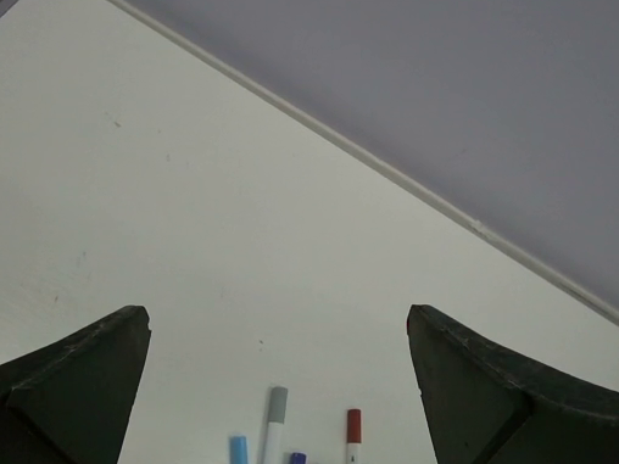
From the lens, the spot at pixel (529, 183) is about 592 mm away.
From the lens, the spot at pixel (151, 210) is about 420 mm away.
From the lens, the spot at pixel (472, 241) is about 630 mm away.
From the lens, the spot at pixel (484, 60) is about 481 mm away.
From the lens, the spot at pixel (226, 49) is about 541 mm away.
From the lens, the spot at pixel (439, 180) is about 624 mm away.
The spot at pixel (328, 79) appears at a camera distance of 541 mm.
